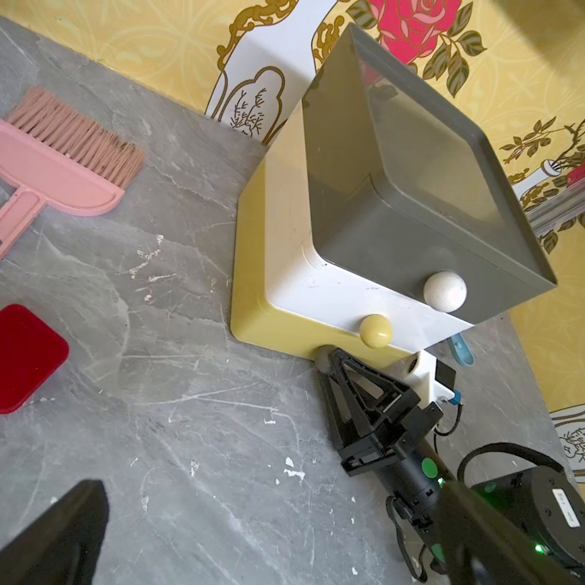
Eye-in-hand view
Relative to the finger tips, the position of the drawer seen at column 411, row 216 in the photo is higher.
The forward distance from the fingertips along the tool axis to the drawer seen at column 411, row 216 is 15.2 centimetres.
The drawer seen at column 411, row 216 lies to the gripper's right.
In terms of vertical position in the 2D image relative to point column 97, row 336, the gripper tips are further down.
